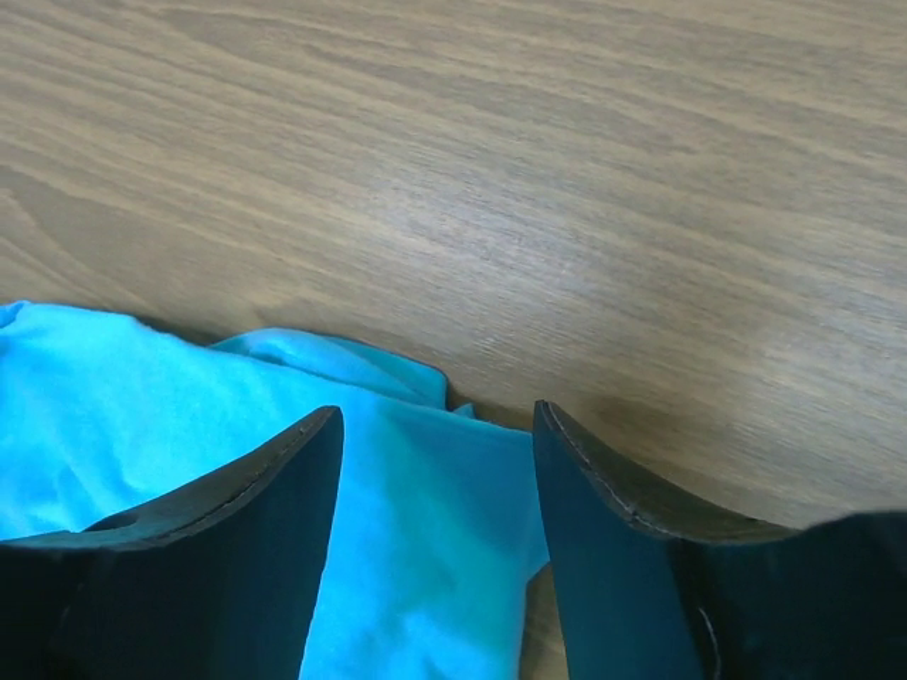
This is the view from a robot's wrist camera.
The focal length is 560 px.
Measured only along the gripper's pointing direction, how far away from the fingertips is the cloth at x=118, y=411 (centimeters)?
3.8
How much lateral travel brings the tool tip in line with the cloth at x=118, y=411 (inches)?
left 4.9
